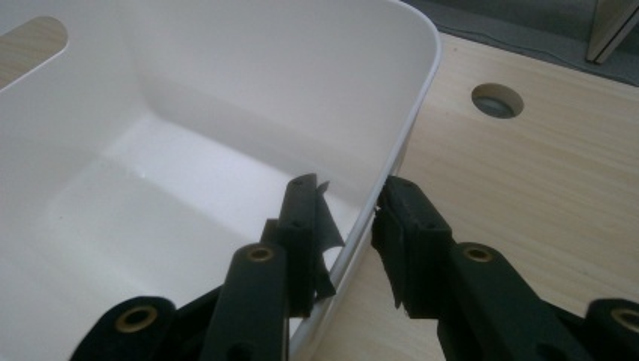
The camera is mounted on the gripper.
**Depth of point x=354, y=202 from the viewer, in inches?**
10.2 inches

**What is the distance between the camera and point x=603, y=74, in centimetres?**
124.8 centimetres

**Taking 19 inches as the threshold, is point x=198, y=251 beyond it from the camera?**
no

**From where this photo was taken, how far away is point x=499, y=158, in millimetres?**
282 millimetres

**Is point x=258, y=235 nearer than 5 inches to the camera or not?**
no

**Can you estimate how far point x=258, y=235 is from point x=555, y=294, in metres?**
0.210 metres

